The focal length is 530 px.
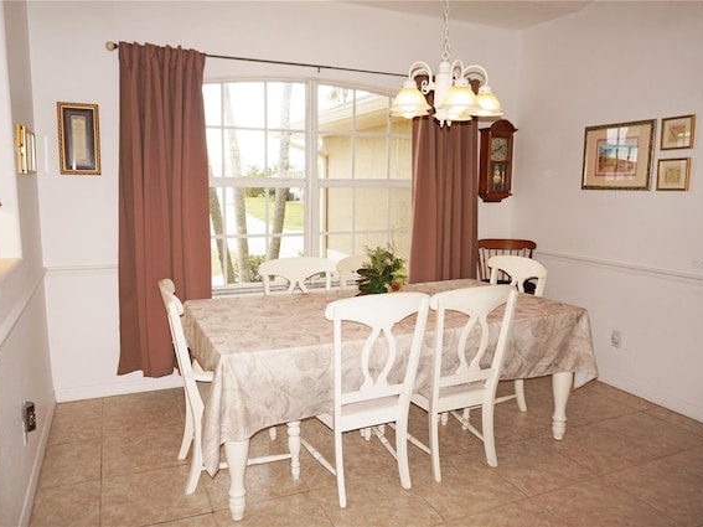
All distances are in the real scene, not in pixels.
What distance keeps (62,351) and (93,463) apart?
108 cm

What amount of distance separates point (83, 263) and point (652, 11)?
13.8 ft

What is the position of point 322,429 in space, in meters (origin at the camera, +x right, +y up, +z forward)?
(-0.17, -1.01, 3.20)

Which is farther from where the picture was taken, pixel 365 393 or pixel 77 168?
pixel 77 168

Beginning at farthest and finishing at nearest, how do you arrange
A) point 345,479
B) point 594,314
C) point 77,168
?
1. point 594,314
2. point 77,168
3. point 345,479

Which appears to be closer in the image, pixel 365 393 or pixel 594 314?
pixel 365 393

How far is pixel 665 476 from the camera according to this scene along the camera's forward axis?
109 inches

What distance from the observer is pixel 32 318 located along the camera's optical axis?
9.48 feet

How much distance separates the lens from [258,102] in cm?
398

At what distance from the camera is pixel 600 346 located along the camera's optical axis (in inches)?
162

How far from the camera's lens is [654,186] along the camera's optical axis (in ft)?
12.0

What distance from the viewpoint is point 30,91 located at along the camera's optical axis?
125 inches

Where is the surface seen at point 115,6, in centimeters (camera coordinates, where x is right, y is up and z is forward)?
(-152, 166, 338)

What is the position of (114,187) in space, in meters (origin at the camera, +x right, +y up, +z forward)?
(-1.60, 0.51, 3.53)

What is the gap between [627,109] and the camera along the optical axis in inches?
151

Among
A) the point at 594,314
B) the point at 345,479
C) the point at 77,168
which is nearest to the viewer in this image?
the point at 345,479

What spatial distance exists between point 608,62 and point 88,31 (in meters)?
3.63

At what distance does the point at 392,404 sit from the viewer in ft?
8.03

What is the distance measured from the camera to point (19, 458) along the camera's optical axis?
2184mm

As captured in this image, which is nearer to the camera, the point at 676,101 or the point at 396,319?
the point at 396,319

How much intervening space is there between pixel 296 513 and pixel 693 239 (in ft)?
9.76

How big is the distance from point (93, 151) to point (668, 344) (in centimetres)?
405

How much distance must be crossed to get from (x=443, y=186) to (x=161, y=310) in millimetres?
2388
